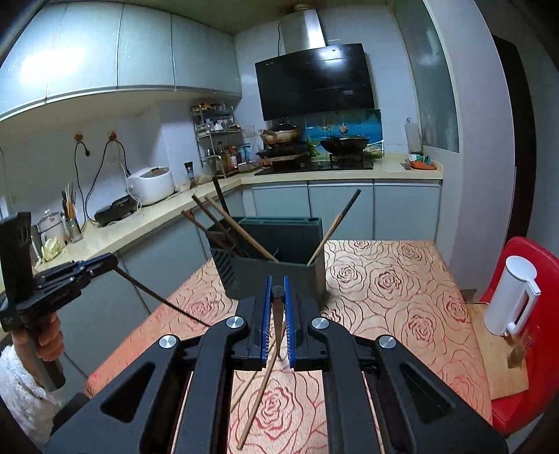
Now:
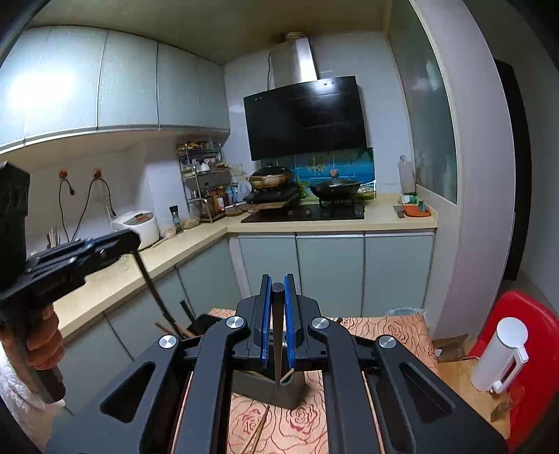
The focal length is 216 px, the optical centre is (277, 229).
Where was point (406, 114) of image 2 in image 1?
[411, 79]
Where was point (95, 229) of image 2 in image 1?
[110, 188]
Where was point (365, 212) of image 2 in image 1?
[374, 165]
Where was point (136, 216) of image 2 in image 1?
[151, 170]
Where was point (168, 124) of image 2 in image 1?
[184, 86]
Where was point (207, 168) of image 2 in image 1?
[220, 127]
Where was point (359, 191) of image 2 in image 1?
[367, 149]
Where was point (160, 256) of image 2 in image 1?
[176, 203]
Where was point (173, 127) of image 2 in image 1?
[188, 89]
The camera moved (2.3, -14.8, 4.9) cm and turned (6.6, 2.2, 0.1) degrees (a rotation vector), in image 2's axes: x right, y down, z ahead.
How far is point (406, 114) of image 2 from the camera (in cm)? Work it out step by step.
In image 1: (411, 79)
Lens distortion: too large to triangulate
Estimated depth ≈ 116.1 cm
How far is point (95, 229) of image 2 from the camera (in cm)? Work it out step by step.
In image 1: (110, 188)
Lens distortion: too large to triangulate
Estimated depth ≈ 101.4 cm
